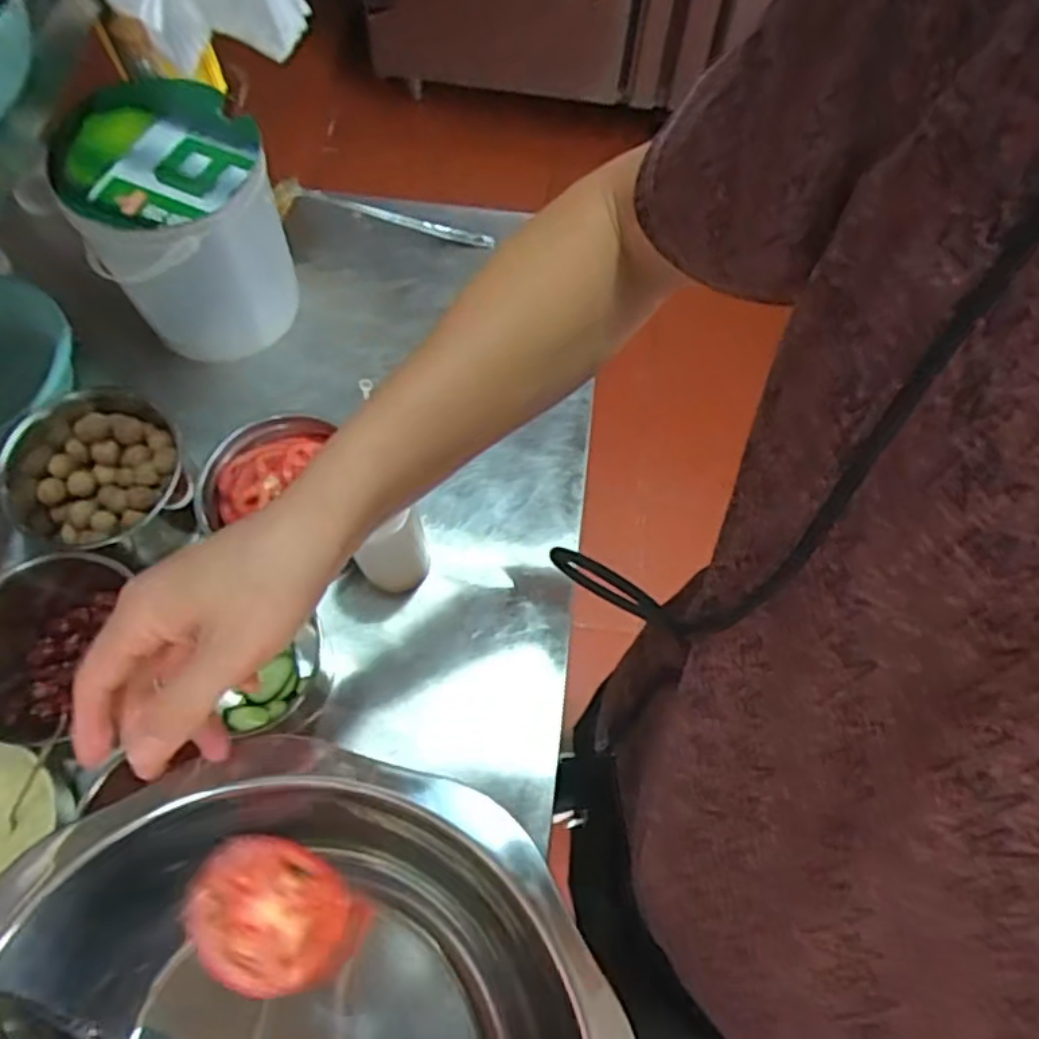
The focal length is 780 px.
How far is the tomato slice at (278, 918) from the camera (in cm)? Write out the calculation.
Edges: (183, 917), (372, 917)
Physical span ≈ 10.8 cm
Apparent span = 372 - 183 = 189 px
Depth = focal length × physical span / apparent span = 780 × 10.8 / 189 = 44.6 cm
